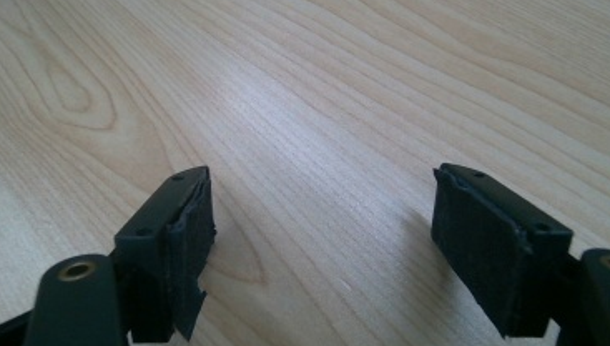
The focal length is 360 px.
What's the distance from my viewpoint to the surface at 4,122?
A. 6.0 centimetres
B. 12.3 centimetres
B

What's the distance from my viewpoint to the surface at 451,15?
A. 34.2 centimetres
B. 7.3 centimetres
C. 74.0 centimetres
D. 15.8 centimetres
D

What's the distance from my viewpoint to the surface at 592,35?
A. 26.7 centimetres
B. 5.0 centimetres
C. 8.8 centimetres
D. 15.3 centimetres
D

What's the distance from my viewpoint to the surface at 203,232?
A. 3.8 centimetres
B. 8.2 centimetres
B

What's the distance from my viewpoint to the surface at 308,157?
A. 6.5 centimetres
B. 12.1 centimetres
B

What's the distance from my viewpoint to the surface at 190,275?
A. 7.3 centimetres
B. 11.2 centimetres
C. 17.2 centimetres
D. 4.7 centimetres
A

